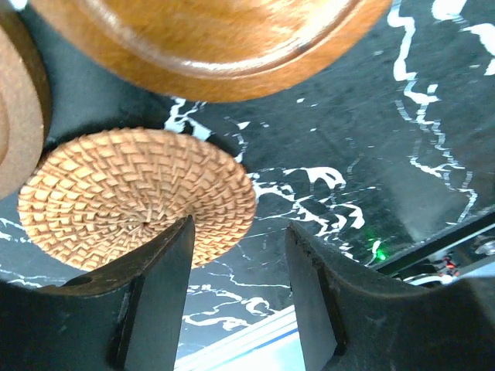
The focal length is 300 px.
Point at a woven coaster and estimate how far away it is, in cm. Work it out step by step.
Location: (109, 189)
Edge pixels: (18, 202), (254, 195)
Size in the image = sqrt((254 - 18)^2 + (202 - 195)^2) = 236 px
Actual size ≈ 10.1 cm
Distance = focal length * actual size / size in the image = 300 * 10.1 / 236 = 12.8 cm
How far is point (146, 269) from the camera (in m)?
0.084
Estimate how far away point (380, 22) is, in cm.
10.4
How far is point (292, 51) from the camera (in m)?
0.100
